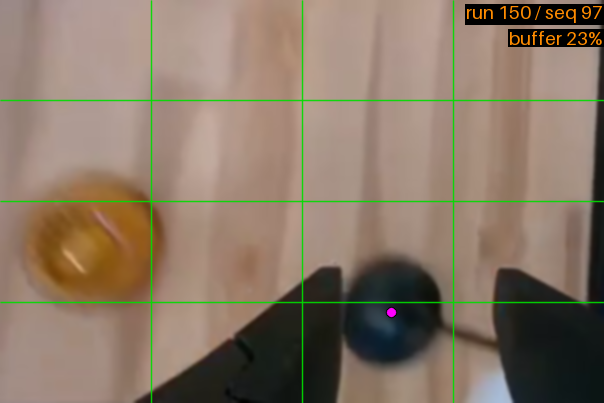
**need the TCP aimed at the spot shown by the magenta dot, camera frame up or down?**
down

